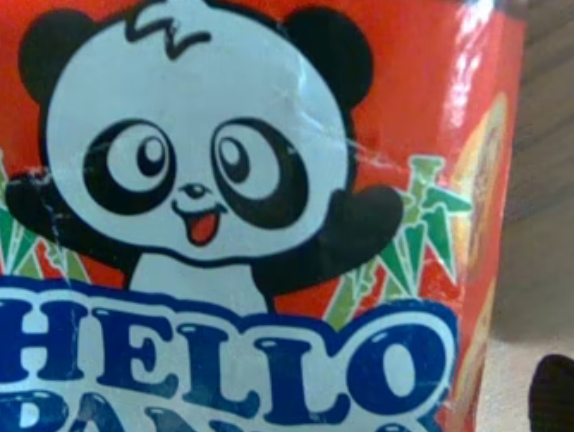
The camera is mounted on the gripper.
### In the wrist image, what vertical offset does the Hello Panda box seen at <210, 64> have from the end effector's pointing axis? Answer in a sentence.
Viewed through the wrist-mounted camera, the Hello Panda box seen at <210, 64> is displaced vertically from the gripper's boresight by 6.1 cm up.

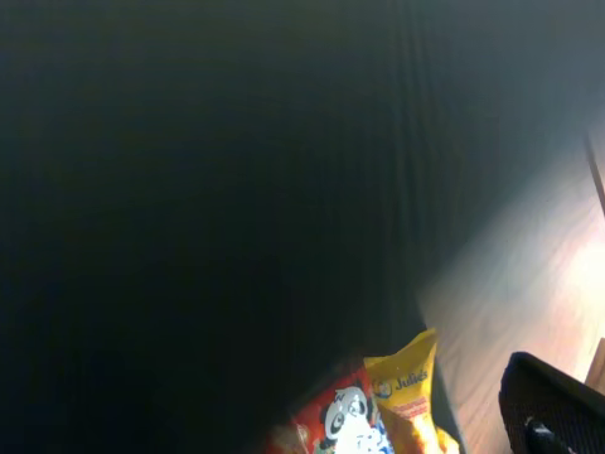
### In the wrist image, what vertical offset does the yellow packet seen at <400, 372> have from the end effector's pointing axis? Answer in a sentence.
Viewed through the wrist-mounted camera, the yellow packet seen at <400, 372> is displaced vertically from the gripper's boresight by 11.6 cm down.

